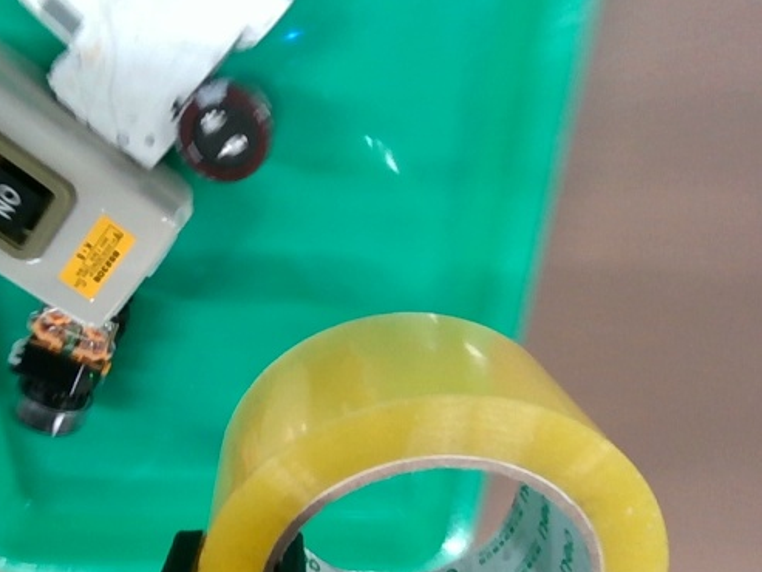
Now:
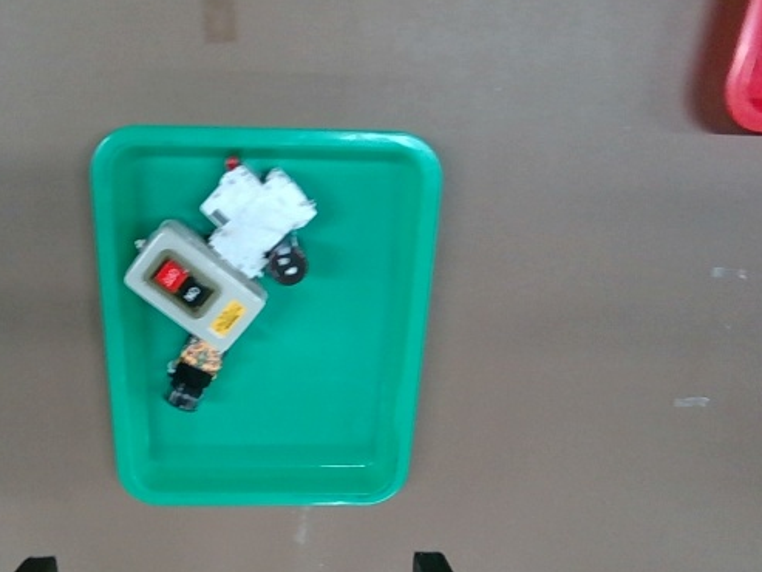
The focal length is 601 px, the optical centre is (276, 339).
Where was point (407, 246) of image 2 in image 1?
[502, 99]
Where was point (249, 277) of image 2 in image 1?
[146, 166]
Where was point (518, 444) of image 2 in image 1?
[668, 485]
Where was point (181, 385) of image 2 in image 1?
[39, 387]
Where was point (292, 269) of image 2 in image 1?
[235, 143]
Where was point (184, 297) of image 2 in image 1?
out of view
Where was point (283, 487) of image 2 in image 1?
hidden
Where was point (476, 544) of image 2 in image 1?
out of view
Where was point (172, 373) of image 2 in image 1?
[16, 364]
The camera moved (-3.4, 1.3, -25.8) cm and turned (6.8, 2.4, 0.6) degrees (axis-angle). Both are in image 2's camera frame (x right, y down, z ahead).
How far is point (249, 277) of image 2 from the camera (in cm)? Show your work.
Same point in image 1: (146, 166)
Lens distortion: small
Without the rotation = (146, 166) rotated by (-6.8, -2.4, -0.6) degrees = (122, 241)
Shift in x = 122 − 249 = -127 px
Pixels from centre = 122 − 276 = -154 px
Depth = (focal length × move right − pixels from centre × move ahead) ÷ shift = (601 × (-3.4) − (-154) × (-25.8)) ÷ (-127) = (-2043.4 − 3973.2) ÷ (-127) = -6016.6 ÷ (-127) = 47.4 cm
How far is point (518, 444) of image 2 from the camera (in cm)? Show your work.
Same point in image 1: (668, 485)
Lens distortion: small
Without the rotation = (668, 485) rotated by (-6.8, -2.4, -0.6) degrees = (648, 554)
Shift in x = 648 − 518 = 130 px
Pixels from centre = 648 − 276 = 372 px
Depth = (focal length × move right − pixels from centre × move ahead) ÷ shift = (601 × (-3.4) − 372 × (-25.8)) ÷ 130 = (-2043.4 − (-9597.6)) ÷ 130 = 7554.2 ÷ 130 = 58.1 cm
